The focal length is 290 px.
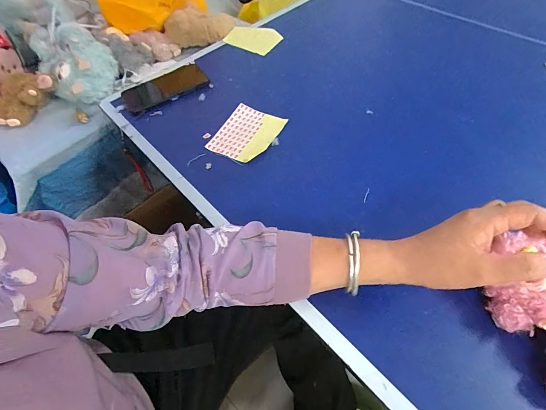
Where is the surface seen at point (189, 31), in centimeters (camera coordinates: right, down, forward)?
(-18.7, -38.7, 65.7)

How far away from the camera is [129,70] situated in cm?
64.5

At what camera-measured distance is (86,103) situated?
1.995ft

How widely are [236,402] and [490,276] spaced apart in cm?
72.7

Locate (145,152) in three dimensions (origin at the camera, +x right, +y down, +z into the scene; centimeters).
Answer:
(-21.7, -8.9, 49.9)

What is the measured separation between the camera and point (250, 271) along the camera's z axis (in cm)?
31.1

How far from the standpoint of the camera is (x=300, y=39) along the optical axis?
66.7cm

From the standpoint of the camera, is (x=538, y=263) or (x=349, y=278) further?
(x=349, y=278)

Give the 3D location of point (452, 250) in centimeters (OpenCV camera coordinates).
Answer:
(15.9, 4.1, 26.0)

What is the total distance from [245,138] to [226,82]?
0.168 meters

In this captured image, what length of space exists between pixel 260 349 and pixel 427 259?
0.418 meters

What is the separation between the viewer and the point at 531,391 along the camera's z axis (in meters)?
0.284

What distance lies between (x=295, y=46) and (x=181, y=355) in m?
0.647

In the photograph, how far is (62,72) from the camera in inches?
23.60

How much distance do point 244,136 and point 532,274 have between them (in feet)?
1.373

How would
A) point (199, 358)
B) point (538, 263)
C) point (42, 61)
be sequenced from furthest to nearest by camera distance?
point (42, 61), point (199, 358), point (538, 263)

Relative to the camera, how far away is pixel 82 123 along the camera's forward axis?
576 millimetres

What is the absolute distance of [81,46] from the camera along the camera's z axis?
58.3cm

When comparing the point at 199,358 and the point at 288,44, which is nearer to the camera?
the point at 199,358

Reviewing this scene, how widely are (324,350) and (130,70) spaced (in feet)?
2.347

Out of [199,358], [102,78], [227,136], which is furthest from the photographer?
[102,78]

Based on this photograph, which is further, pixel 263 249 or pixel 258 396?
pixel 258 396

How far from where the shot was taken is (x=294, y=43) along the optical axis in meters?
0.665
